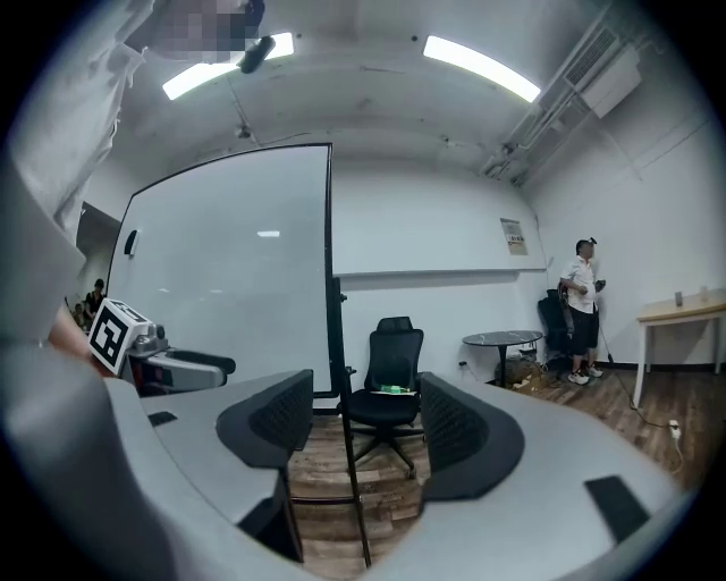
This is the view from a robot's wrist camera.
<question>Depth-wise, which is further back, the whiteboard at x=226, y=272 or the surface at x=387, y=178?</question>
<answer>The surface at x=387, y=178</answer>
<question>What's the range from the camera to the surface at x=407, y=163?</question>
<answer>Roughly 205.2 centimetres</answer>
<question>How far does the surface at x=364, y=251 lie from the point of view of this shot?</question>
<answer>Roughly 183.1 centimetres</answer>
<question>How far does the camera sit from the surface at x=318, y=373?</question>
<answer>Roughly 43.9 centimetres</answer>
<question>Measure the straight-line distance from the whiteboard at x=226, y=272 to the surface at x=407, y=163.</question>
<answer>Roughly 256.6 centimetres</answer>
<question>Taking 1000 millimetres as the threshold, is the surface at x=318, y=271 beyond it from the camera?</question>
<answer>No</answer>
